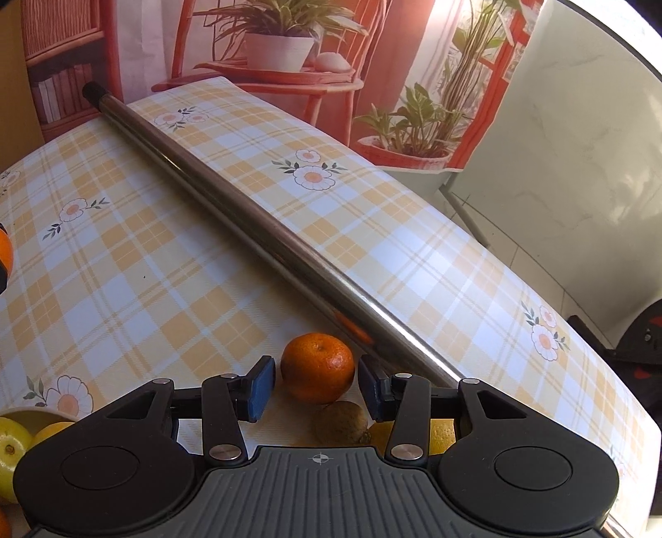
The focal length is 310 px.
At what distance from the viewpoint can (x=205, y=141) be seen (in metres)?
0.293

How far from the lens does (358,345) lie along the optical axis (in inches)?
7.19

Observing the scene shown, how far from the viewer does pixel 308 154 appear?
1.004ft

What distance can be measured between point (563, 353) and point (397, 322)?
20.3 centimetres

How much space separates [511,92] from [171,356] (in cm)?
120.6

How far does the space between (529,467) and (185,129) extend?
39.3 cm

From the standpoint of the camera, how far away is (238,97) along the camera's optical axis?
378mm

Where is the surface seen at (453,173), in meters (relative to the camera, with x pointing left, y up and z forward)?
(-0.505, 0.430, 1.008)

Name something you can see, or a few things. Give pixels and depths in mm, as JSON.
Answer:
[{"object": "long metal pole", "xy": [257, 232], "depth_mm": 201}, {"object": "mandarin", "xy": [317, 367], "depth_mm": 135}, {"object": "dull brownish fruit", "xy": [341, 422], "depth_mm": 143}]

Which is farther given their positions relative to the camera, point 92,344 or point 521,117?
point 521,117

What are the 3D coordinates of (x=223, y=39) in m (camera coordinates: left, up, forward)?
(0.180, 0.478, 0.426)

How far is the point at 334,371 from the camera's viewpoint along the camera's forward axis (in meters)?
0.136

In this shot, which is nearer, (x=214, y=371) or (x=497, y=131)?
(x=214, y=371)

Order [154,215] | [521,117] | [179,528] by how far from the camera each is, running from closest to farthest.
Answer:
[179,528], [154,215], [521,117]

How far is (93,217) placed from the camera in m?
0.211

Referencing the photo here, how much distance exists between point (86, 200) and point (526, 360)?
0.416 m

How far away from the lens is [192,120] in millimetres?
315

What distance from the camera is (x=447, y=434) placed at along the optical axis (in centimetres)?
11.4
